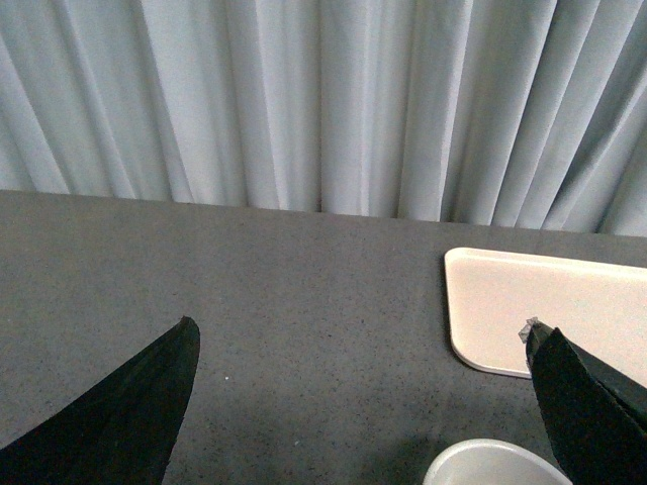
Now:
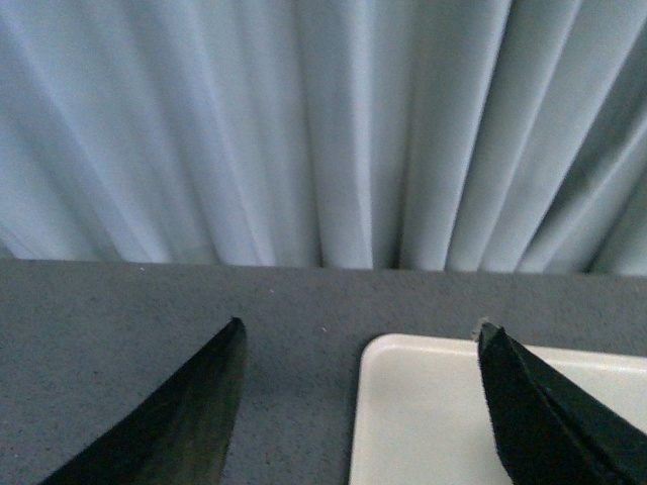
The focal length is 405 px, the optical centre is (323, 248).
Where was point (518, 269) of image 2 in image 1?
[543, 227]
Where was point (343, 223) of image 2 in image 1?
[425, 184]
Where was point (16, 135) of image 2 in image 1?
[214, 113]
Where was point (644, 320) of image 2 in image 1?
[631, 256]
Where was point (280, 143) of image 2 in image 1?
[388, 128]
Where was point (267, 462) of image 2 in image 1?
[393, 303]
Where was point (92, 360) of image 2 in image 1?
[258, 256]
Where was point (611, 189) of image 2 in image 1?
[605, 167]
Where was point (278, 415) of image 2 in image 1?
[394, 285]
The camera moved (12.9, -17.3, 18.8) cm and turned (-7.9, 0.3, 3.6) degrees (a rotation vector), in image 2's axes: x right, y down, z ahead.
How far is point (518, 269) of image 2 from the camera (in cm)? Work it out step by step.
Same point in image 1: (543, 227)
Lens distortion: small
Corrected for the turn = (543, 227) rotated by (7.9, -0.3, -3.6) degrees = (541, 156)
Shift in y = 156 - 269 = -113 px
Pixels from centre = 156 - 248 = -92 px
Depth = (focal length * move down - pixels from centre * move ahead) / shift = (405 * (-17.3) - (-92) * 18.8) / (-113) = (-7006.5 - (-1729.6)) / (-113) = -5276.9 / (-113) = 46.7 cm
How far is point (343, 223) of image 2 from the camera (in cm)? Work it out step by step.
Same point in image 1: (425, 184)
Lens distortion: small
Corrected for the turn = (425, 184) rotated by (7.9, -0.3, -3.6) degrees = (420, 119)
Shift in y = 119 - 223 = -104 px
Pixels from centre = 119 - 248 = -129 px
Depth = (focal length * move down - pixels from centre * move ahead) / shift = (405 * (-17.3) - (-129) * 18.8) / (-104) = (-7006.5 - (-2425.2)) / (-104) = -4581.3 / (-104) = 44.1 cm
